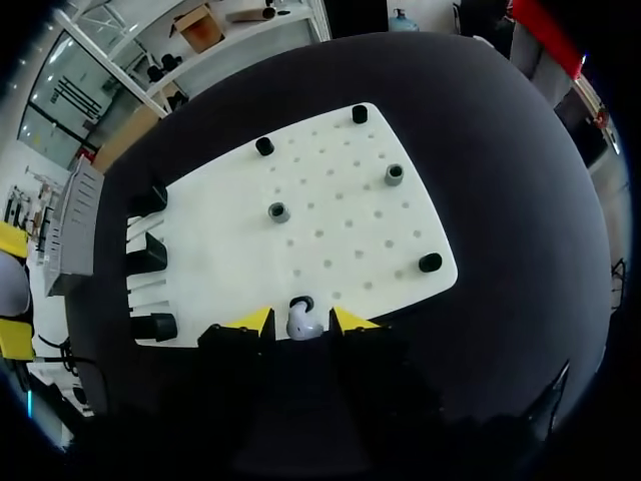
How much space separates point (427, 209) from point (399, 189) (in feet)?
0.08

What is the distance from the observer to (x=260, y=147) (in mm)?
155

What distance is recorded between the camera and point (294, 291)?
0.13m

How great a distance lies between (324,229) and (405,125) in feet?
0.38

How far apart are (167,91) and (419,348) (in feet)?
7.21

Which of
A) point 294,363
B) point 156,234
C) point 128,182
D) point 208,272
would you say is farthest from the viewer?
point 128,182

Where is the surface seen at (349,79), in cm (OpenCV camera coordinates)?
(4.3, -16.1, 17.6)

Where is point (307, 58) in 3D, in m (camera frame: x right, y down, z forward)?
(0.000, -0.225, 0.203)

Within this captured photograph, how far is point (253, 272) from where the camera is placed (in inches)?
5.47

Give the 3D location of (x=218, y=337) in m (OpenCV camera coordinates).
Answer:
(-0.038, 0.044, 0.077)

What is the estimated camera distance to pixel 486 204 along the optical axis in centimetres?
11.7

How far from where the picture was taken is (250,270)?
14.0cm

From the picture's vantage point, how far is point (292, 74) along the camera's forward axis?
19.7 cm

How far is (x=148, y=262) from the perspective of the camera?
0.14 metres

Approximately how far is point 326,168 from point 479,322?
0.515 ft

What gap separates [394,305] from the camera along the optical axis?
11.5 centimetres

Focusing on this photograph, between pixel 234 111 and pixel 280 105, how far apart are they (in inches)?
2.25

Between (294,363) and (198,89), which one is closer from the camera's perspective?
(294,363)

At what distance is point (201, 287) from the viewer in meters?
0.15

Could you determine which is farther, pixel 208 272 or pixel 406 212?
pixel 208 272

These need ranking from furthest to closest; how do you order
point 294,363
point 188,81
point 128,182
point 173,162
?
point 188,81, point 128,182, point 173,162, point 294,363

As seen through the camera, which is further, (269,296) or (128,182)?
(128,182)

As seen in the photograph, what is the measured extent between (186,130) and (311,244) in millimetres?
223
